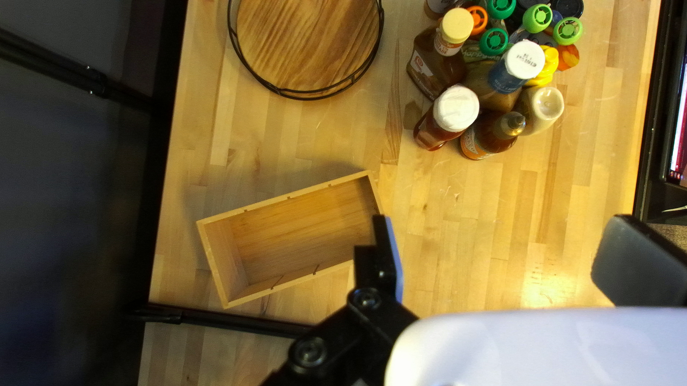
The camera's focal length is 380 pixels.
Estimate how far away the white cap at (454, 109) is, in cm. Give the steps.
Real span ≈ 5.9 cm
Edge pixels: (439, 125), (473, 91)
Apparent span = sqrt((473 - 439)^2 + (125 - 91)^2) = 48 px
Depth = focal length * real span / apparent span = 380 * 5.9 / 48 = 46.7 cm
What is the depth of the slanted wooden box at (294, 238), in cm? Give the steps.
Real span ≈ 26.6 cm
Edge pixels: (209, 265), (380, 212)
Apparent span = sqrt((380 - 209)^2 + (265 - 212)^2) = 179 px
Depth = focal length * real span / apparent span = 380 * 26.6 / 179 = 56.5 cm
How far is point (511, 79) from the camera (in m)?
0.416
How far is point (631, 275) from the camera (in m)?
0.131
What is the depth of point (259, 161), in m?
0.624
